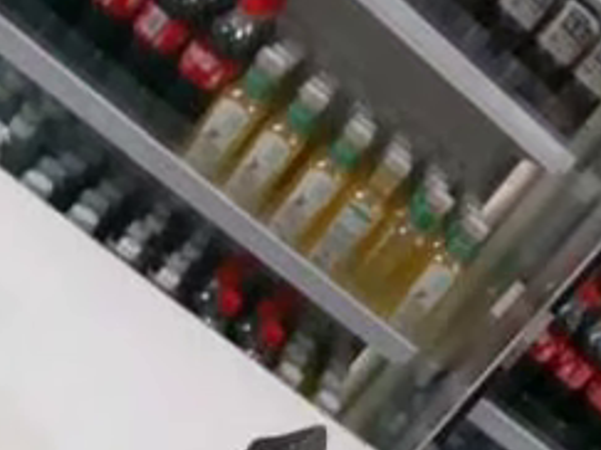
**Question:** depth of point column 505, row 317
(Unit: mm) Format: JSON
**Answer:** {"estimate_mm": 1051}

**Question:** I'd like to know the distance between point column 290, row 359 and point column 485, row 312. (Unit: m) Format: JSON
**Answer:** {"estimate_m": 0.326}

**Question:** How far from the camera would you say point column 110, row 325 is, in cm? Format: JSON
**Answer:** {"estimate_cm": 53.7}

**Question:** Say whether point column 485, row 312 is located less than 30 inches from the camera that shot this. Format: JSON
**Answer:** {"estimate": false}

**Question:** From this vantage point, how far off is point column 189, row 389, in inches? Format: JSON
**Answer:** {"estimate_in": 21.0}

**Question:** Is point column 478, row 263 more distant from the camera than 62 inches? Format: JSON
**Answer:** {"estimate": false}

